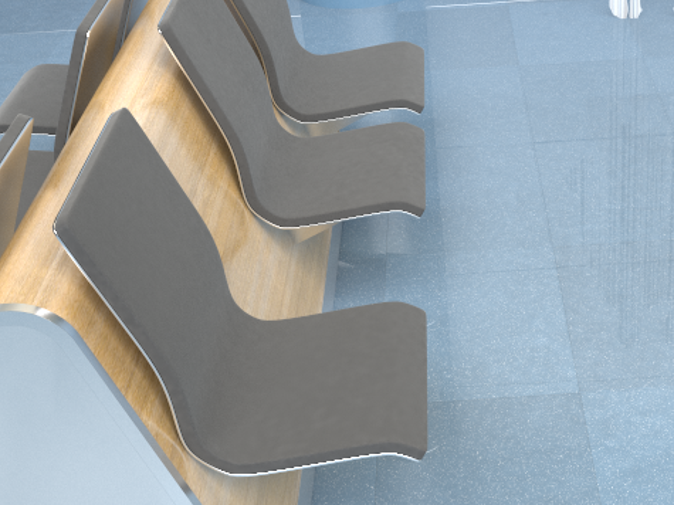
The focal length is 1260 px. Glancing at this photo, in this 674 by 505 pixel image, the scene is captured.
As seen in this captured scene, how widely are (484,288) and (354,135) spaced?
1.83 ft

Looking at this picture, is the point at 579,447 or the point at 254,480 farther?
the point at 579,447

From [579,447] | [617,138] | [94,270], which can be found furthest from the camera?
[617,138]

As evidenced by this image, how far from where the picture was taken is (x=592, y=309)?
3.34 meters

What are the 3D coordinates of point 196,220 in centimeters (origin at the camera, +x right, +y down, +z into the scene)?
(-28, -6, 260)

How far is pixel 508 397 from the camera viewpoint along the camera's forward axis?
3.04 meters

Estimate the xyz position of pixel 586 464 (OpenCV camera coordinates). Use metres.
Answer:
(0.56, 0.48, 2.78)

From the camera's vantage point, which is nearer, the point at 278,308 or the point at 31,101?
the point at 278,308

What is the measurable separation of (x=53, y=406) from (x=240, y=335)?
22.1 inches

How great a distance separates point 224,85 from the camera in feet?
10.2

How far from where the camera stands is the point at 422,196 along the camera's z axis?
3179 mm

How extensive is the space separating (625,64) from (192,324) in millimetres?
2967

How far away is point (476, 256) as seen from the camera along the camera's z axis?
12.0 ft

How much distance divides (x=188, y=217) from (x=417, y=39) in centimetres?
295

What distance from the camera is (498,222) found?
3834 mm

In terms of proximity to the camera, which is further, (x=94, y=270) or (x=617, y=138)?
(x=617, y=138)

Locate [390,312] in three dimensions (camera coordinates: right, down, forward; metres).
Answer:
(0.11, 0.13, 2.66)

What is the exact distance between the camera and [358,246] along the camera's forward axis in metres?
3.79

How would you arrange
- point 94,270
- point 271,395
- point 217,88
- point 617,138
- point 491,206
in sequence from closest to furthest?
point 94,270 < point 271,395 < point 217,88 < point 491,206 < point 617,138

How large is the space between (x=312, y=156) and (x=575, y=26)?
2.22 m

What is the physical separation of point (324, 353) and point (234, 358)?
18 centimetres

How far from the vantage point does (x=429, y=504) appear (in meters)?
2.73

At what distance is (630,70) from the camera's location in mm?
4798
